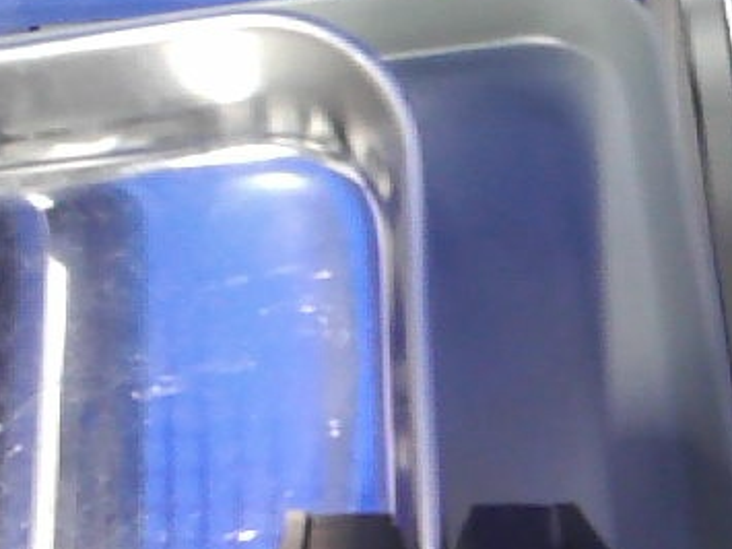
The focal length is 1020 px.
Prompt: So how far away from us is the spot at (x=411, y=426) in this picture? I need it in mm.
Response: Maybe 173 millimetres.

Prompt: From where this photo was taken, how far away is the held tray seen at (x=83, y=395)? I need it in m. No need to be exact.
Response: Around 0.24 metres.

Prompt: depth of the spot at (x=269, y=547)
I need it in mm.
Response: Close to 224 millimetres.

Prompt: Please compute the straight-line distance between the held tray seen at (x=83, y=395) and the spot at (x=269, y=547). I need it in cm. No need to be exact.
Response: Best guess: 6 centimetres.

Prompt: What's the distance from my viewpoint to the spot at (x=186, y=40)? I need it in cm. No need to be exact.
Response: Around 23 centimetres.

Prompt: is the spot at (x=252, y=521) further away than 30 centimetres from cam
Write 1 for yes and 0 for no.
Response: 0

